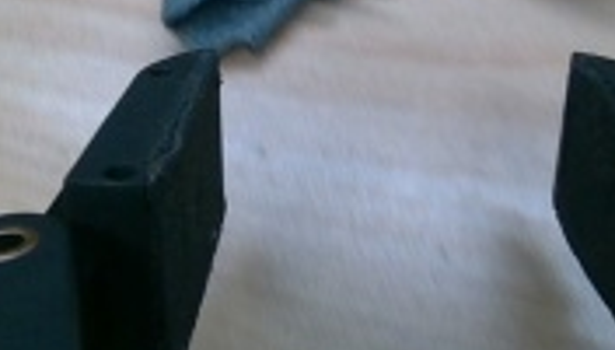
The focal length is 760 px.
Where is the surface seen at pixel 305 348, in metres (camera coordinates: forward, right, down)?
(0.112, 0.000, 0.024)

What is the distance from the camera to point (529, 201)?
120mm

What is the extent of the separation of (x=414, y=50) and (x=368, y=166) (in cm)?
2.4

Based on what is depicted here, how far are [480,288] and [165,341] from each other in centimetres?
5.5

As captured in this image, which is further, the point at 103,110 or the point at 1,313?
the point at 103,110

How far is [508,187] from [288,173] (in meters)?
0.035

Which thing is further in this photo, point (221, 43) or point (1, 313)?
point (221, 43)

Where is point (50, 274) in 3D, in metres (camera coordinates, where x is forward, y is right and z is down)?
(0.065, -0.021, 0.008)

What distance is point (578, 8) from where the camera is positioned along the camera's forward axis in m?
0.135

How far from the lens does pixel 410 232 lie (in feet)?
0.389

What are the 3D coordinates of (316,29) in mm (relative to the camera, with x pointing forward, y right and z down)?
(136, 2, -26)

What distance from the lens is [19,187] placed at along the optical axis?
0.413 feet

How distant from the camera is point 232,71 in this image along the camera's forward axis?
133mm

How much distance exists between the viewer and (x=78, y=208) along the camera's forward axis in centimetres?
7.1

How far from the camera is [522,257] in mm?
116

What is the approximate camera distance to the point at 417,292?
0.114m

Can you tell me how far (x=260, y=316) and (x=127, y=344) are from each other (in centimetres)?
4.0

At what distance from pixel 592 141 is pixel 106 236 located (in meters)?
0.055

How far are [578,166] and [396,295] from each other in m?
0.036

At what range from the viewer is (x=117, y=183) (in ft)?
0.228
